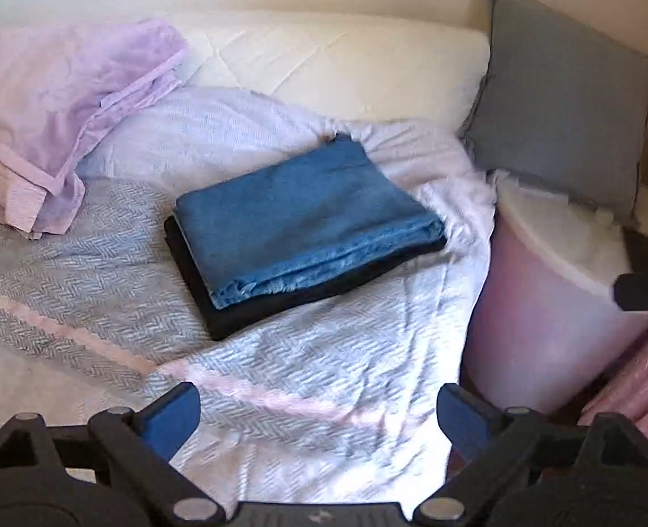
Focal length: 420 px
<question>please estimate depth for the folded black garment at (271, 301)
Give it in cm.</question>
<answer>The depth is 50.9 cm.</answer>
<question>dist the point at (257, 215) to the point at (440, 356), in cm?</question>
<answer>Close to 30.9 cm.</answer>
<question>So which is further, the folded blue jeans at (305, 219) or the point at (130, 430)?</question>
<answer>My answer is the folded blue jeans at (305, 219).</answer>
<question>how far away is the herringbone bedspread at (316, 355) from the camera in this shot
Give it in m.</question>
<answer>The camera is 0.475 m from the herringbone bedspread at (316, 355).</answer>
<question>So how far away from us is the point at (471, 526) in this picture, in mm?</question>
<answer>Around 60 mm.</answer>
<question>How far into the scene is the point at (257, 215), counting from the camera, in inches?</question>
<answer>Looks like 23.0 in.</answer>
